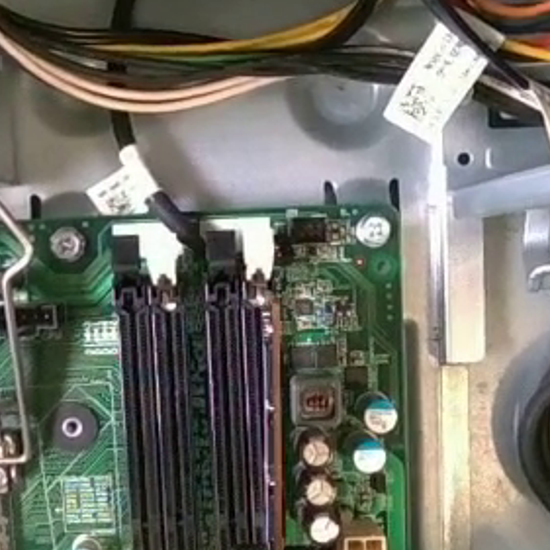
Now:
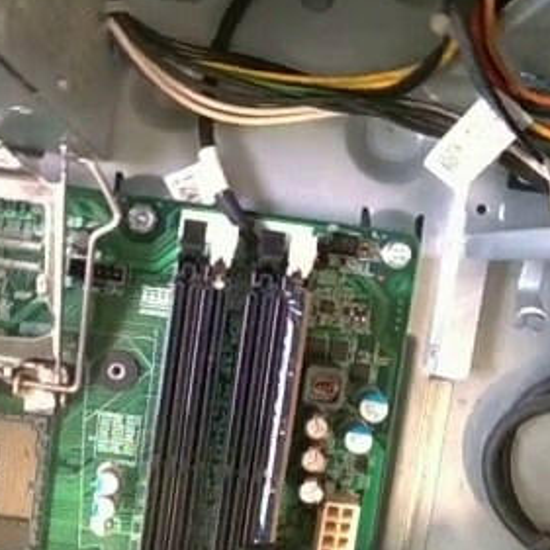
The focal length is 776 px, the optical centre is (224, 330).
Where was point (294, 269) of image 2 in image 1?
[253, 270]
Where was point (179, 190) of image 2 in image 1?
[106, 203]
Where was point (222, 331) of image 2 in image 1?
[185, 359]
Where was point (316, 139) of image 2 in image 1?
[255, 114]
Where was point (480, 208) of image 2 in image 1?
[462, 157]
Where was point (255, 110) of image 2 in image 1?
[177, 92]
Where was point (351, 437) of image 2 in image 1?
[360, 455]
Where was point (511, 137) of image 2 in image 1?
[483, 64]
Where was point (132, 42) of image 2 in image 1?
[9, 38]
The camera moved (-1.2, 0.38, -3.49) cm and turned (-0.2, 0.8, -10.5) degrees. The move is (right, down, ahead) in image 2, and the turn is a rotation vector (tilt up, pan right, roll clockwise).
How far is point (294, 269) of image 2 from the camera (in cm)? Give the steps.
Match in image 1: (253, 270)
Lens distortion: small
Corrected for the turn = (253, 270) rotated by (0.2, -0.8, 10.5) degrees = (253, 273)
Parallax in x = 253 - 294 = -41 px
Pixels from centre = 253 - 224 = 29 px
Depth = (focal length * move right - pixels from centre * move ahead) / parallax = (776 * (-1.2) - 29 * (-3.49)) / (-41) = (-931.2 - (-101.21)) / (-41) = -829.99 / (-41) = 20.2 cm
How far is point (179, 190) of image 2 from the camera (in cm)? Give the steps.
Match in image 1: (106, 203)
Lens distortion: small
Corrected for the turn = (106, 203) rotated by (0.2, -0.8, 10.5) degrees = (120, 180)
Parallax in x = 120 - 179 = -59 px
Pixels from centre = 120 - 224 = -104 px
Depth = (focal length * move right - pixels from centre * move ahead) / parallax = (776 * (-1.2) - (-104) * (-3.49)) / (-59) = (-931.2 - 362.96) / (-59) = -1294.16 / (-59) = 21.9 cm
